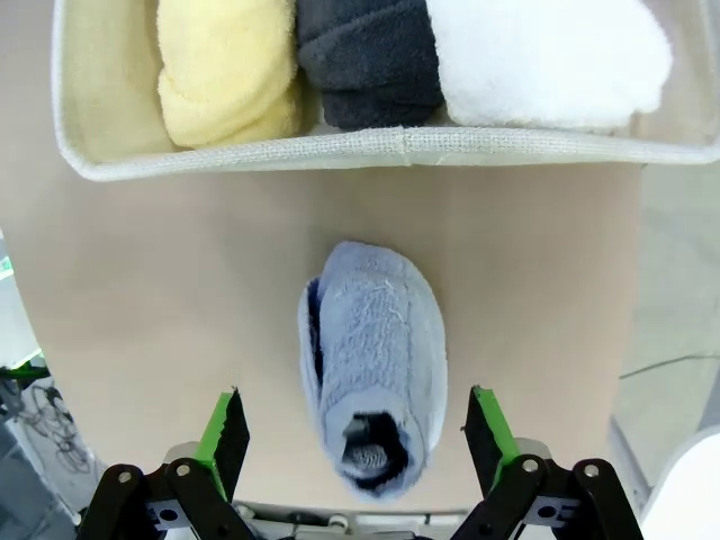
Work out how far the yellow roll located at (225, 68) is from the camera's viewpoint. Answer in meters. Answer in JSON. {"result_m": 0.167}
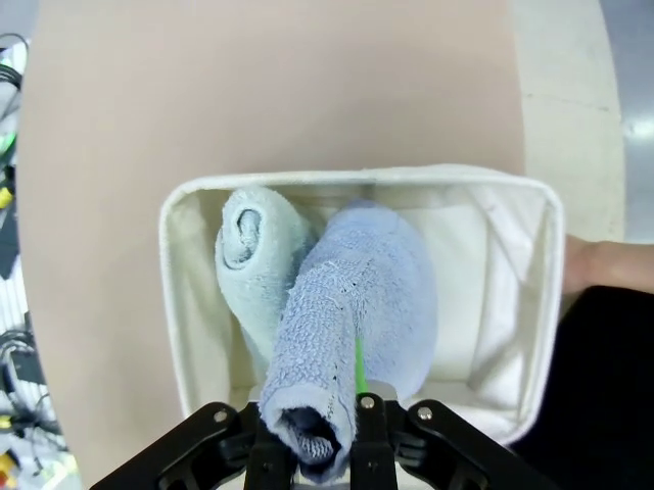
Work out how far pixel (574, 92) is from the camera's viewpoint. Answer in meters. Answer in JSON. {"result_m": 1.164}
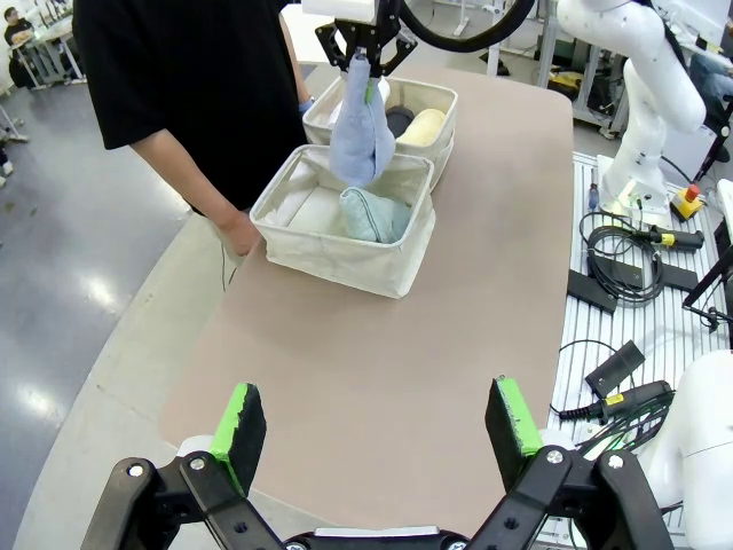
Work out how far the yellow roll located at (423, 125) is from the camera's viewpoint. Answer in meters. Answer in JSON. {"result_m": 0.830}
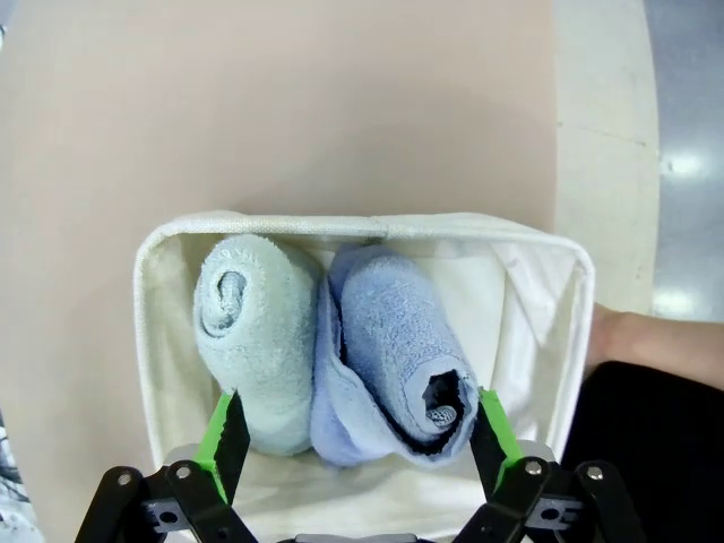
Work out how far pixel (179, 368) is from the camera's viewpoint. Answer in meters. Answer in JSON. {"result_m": 0.234}
